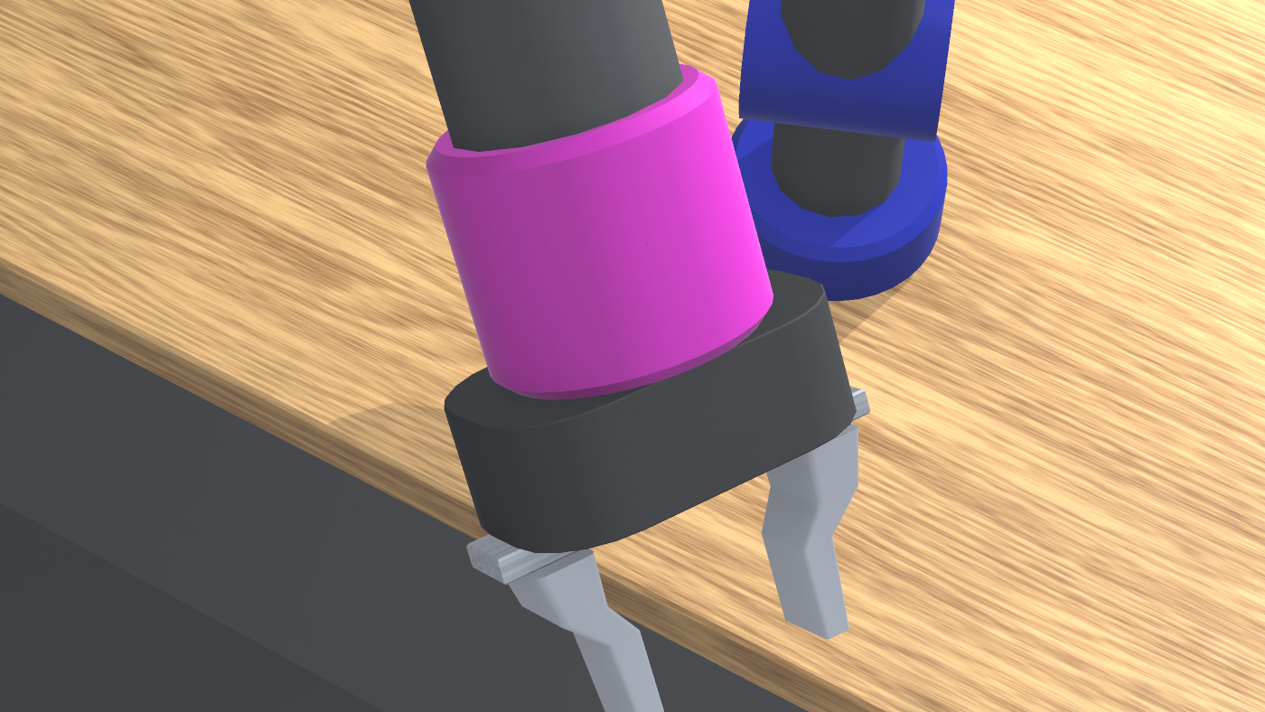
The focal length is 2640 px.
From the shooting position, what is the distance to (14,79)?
1.085 m

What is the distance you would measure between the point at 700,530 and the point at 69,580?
1127mm

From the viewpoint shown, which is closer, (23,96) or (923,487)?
(923,487)

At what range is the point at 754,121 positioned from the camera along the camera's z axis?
102.8cm

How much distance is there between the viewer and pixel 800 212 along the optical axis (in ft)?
3.297

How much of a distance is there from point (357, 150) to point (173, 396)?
1.057 m

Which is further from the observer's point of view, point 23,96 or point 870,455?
point 23,96

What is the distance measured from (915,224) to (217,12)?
0.312 metres

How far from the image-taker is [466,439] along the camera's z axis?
0.553m

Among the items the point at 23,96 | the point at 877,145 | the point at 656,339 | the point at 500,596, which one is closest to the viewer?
the point at 656,339

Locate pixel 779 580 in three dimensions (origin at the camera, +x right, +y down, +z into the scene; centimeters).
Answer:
(3.3, 5.1, 60.0)

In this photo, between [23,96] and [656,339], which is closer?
[656,339]

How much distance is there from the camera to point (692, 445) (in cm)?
54.5

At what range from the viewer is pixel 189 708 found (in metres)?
1.945

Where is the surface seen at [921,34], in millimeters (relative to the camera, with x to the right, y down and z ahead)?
(100, -112, 919)

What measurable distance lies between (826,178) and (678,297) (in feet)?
1.505

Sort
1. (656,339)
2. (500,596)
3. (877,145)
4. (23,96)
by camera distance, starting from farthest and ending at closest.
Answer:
(500,596) > (23,96) > (877,145) > (656,339)

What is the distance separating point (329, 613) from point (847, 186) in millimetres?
1075

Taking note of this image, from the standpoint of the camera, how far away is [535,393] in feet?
1.787

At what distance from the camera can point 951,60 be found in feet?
3.566

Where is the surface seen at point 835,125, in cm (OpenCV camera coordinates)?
(7.3, -8.3, 94.6)

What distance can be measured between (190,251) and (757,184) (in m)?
0.225

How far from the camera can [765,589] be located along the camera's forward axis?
960 millimetres
